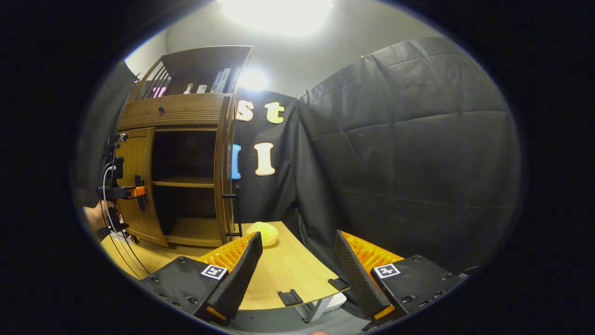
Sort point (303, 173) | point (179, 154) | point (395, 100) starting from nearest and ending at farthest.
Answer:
point (395, 100), point (179, 154), point (303, 173)

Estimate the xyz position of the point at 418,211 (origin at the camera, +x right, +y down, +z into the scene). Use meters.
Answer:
(0.425, 0.163, 0.381)

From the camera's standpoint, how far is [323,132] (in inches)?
38.94

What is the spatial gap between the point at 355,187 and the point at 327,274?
47.7 cm

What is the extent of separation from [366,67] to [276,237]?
3.841 feet

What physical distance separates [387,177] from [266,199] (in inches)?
40.99

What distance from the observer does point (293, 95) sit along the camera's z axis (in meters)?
1.523

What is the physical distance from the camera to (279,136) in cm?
136.8

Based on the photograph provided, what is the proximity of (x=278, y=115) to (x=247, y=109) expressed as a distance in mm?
317

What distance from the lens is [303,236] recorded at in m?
1.142

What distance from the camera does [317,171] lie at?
1.085 meters

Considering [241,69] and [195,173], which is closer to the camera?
[241,69]

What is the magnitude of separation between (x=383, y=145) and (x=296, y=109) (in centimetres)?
118.0

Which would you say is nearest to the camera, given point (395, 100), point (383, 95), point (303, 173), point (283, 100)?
point (395, 100)

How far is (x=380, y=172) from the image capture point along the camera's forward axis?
0.556 m

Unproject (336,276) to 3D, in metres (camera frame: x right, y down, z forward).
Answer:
(0.139, 0.436, 0.404)

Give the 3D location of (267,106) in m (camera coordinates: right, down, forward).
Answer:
(-0.302, -0.726, 1.337)

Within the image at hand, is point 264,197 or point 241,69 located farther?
point 264,197

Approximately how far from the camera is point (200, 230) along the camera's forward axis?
1.833 feet

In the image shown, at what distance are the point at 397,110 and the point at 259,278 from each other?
90.1 centimetres

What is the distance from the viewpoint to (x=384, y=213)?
52.4 centimetres

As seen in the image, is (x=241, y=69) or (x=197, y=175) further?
(x=197, y=175)

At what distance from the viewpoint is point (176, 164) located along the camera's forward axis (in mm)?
622
